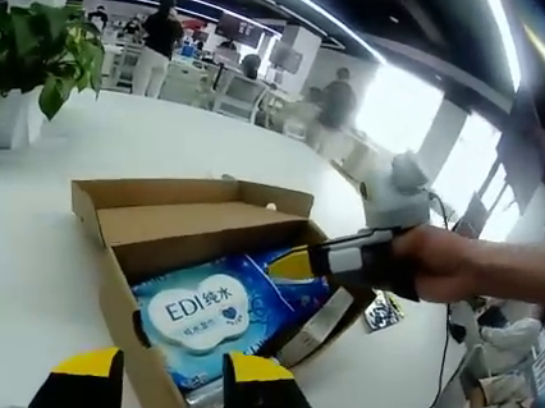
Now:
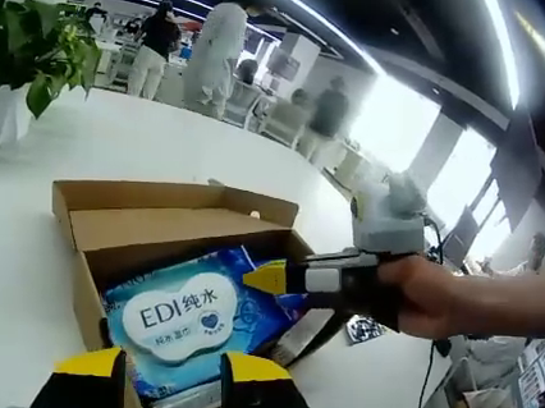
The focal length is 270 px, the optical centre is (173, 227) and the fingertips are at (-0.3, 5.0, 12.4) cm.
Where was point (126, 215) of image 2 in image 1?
[149, 211]
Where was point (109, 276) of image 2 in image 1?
[135, 274]
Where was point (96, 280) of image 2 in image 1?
[126, 275]
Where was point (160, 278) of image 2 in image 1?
[183, 274]
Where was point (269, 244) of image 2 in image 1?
[287, 235]
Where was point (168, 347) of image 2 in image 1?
[196, 337]
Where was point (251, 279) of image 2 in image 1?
[276, 268]
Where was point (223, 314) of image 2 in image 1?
[240, 307]
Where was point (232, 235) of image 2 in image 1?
[252, 227]
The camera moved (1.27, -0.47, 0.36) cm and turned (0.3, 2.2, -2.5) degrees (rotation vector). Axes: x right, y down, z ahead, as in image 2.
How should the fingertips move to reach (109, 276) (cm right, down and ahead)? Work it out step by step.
Match in image 1: (135, 274)
Lens distortion: too large to triangulate
Depth ≈ 24.1 cm
Right of the camera ≈ -5.9 cm
Down from the camera ≈ 4.6 cm
From the fingertips = (right, down, depth) - fingertips = (-5.9, 4.6, 24.1) - (-0.3, 5.0, 12.4) = (-5.6, -0.4, 11.7) cm
If I closed now, would that point be between the fingertips? no
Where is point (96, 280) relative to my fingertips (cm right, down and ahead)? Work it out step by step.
Match in image 1: (126, 275)
Lens distortion: too large to triangulate
Depth ≈ 23.5 cm
Right of the camera ≈ -7.0 cm
Down from the camera ≈ 4.8 cm
From the fingertips = (right, down, depth) - fingertips = (-7.0, 4.8, 23.5) - (-0.3, 5.0, 12.4) = (-6.7, -0.2, 11.1) cm
If I closed now, would that point be between the fingertips? no
